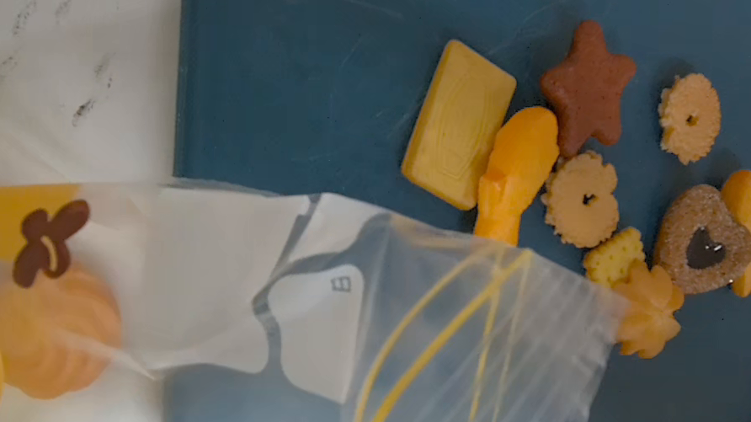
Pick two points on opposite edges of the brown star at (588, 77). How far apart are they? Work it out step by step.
Real span ≈ 4.8 cm
Edge pixels: (575, 31), (608, 144)
Span in the image = √((608 - 575)² + (144 - 31)²) = 118 px
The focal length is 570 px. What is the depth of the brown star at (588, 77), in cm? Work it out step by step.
Depth = focal length × real span / span in the image = 570 × 4.8 / 118 = 23.2 cm
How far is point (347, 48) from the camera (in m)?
0.21
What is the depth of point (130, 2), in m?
0.19
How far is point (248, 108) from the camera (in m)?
0.20
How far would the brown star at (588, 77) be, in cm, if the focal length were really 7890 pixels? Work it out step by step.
Depth = focal length × real span / span in the image = 7890 × 4.8 / 118 = 320.9 cm
